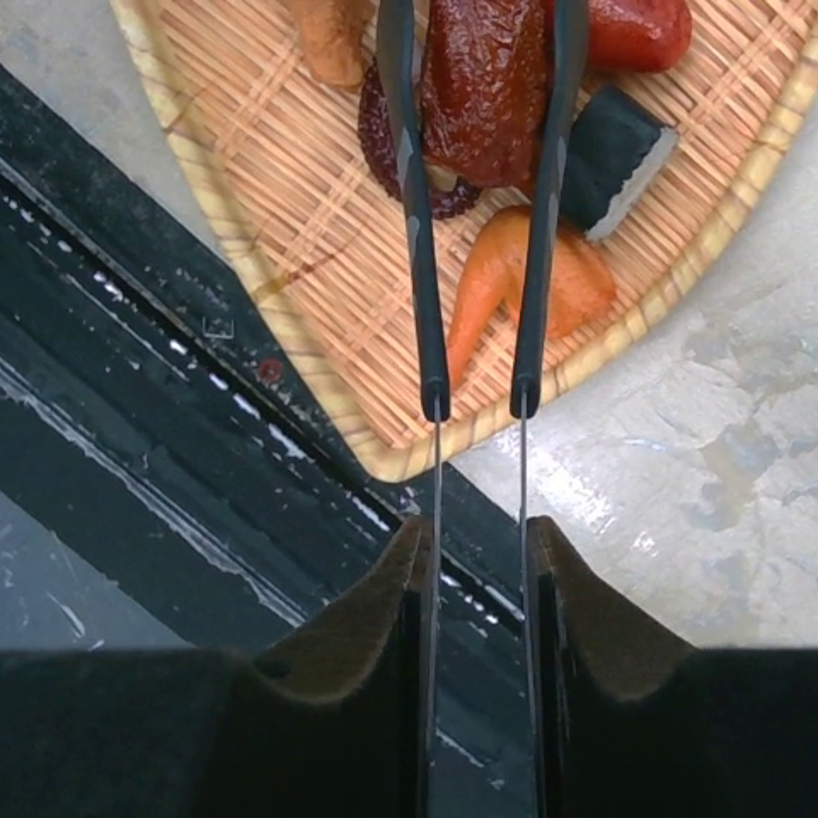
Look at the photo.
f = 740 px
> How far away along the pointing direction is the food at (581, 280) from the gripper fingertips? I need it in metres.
0.116m from the fingertips.
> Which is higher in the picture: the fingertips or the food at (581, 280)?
In the picture, the food at (581, 280) appears higher than the fingertips.
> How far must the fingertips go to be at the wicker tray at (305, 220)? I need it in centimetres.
The gap is 15.9cm.
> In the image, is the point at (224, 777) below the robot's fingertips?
Yes.
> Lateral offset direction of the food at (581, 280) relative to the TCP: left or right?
Easy: right.
